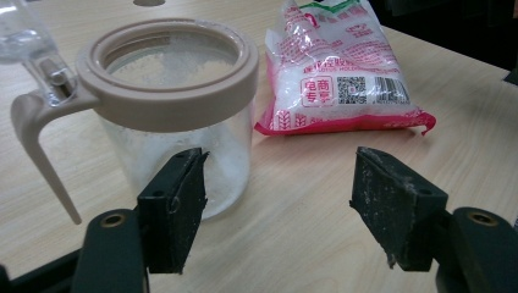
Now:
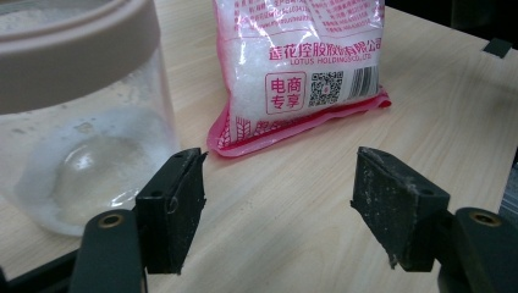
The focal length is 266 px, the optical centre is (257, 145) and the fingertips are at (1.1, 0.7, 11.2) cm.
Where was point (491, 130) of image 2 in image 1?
[510, 152]
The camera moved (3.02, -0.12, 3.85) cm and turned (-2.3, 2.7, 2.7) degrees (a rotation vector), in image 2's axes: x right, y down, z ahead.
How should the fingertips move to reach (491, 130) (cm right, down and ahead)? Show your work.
Match in image 1: (510, 152)
Lens distortion: small
Corrected for the turn = (510, 152) rotated by (2.3, -2.7, -2.7) degrees = (487, 130)
Shift in x = 487 − 491 = -4 px, too small to triangulate
Depth ≈ 20.4 cm
Right of the camera ≈ 18.2 cm
Down from the camera ≈ -1.2 cm
From the fingertips = (right, down, depth) − fingertips = (18.2, -1.2, 20.4) − (1.1, 0.7, 11.2) = (17.1, -1.9, 9.2) cm
If I closed now, would that point be between the fingertips? no
